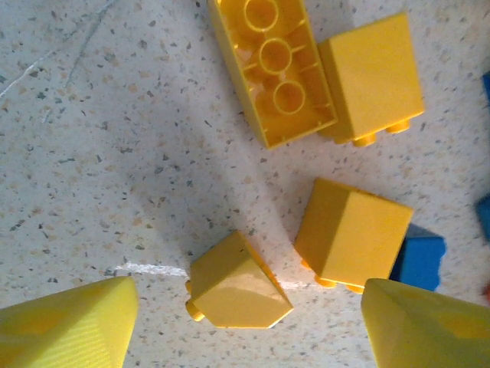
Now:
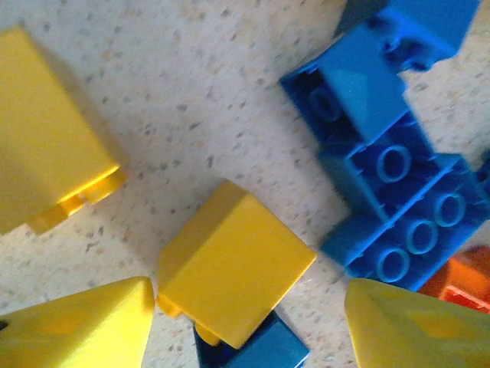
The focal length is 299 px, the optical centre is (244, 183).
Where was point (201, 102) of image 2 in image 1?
[430, 82]
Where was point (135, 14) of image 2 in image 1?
[407, 10]
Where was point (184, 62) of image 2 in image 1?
[427, 51]
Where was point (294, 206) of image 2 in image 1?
[466, 172]
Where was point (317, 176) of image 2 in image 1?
[487, 153]
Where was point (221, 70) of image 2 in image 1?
[448, 62]
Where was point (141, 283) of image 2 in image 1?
on the gripper
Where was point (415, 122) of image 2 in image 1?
out of view
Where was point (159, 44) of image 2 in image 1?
[416, 35]
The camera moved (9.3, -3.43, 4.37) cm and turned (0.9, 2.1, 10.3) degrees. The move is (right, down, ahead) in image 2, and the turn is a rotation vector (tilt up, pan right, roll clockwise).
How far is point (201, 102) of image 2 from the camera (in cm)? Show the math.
Same point in image 1: (430, 82)
Lens distortion: small
Without the rotation = (430, 82) rotated by (-0.9, -2.1, -10.3) degrees = (394, 59)
Parallax in x = 394 - 201 = 193 px
Pixels from centre = 394 - 244 = 150 px
Depth = (focal length * move right - pixels from centre * move ahead) / parallax = (299 * 9.3 - 150 * 4.37) / 193 = (2780.7 - 655.5) / 193 = 2125.2 / 193 = 11.0 cm
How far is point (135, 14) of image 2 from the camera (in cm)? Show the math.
Same point in image 1: (407, 10)
Lens distortion: small
Without the rotation = (407, 10) rotated by (-0.9, -2.1, -10.3) degrees = (360, -6)
Parallax in x = 360 - 135 = 225 px
Pixels from centre = 360 - 244 = 116 px
Depth = (focal length * move right - pixels from centre * move ahead) / parallax = (299 * 9.3 - 116 * 4.37) / 225 = (2780.7 - 506.92) / 225 = 2273.78 / 225 = 10.1 cm
